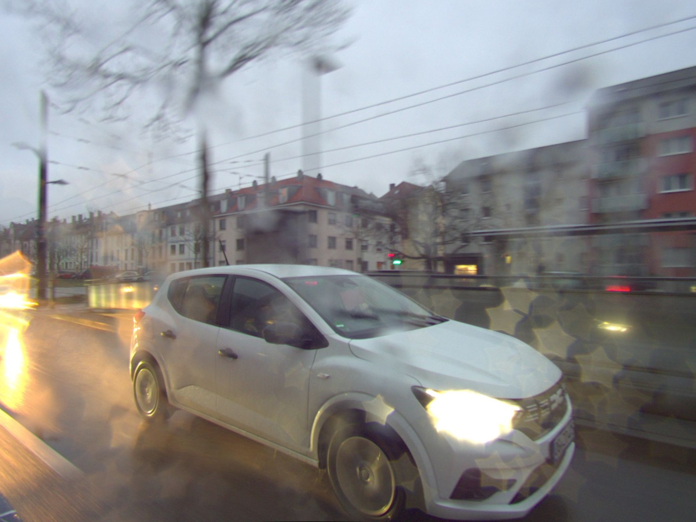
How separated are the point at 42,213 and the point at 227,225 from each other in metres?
46.1

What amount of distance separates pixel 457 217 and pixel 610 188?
469 inches

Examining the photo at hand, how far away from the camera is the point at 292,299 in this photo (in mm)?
4036

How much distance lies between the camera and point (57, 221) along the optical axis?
49.5ft

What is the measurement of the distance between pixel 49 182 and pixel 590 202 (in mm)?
36840

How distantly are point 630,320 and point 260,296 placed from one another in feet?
11.5

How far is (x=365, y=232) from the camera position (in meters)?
35.1

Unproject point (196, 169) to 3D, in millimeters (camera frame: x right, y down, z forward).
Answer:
(-3438, -2017, 9610)

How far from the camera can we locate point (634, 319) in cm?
427

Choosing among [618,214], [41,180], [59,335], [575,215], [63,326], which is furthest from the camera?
[575,215]

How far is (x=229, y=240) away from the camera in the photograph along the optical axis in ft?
202

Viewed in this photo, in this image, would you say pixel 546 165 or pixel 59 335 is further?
pixel 546 165

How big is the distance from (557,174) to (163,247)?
61086mm

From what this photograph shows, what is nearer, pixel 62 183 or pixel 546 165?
pixel 62 183

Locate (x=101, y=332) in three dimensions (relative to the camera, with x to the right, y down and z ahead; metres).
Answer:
(-5.75, 1.62, 9.71)

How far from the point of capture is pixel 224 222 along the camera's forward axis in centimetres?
6573

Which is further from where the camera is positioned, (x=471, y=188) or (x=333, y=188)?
(x=333, y=188)

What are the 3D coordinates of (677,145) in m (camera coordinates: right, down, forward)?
(23.57, -8.09, 33.12)

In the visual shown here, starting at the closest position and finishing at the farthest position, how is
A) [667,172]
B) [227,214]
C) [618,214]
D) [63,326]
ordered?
[63,326], [667,172], [618,214], [227,214]

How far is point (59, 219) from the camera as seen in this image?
15011mm

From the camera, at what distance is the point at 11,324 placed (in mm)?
11195

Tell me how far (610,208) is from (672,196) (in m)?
3.76

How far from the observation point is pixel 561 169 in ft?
140
